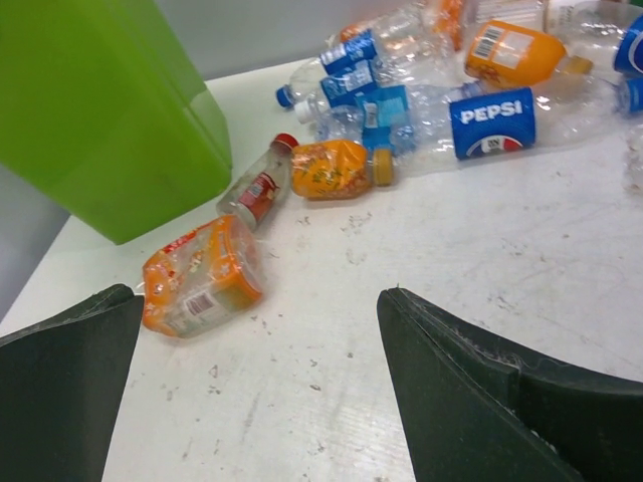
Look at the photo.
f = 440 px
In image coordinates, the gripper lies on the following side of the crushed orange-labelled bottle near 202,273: right.
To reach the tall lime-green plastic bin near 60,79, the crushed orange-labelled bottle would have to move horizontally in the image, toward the left.
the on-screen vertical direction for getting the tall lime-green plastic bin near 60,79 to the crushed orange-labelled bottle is down
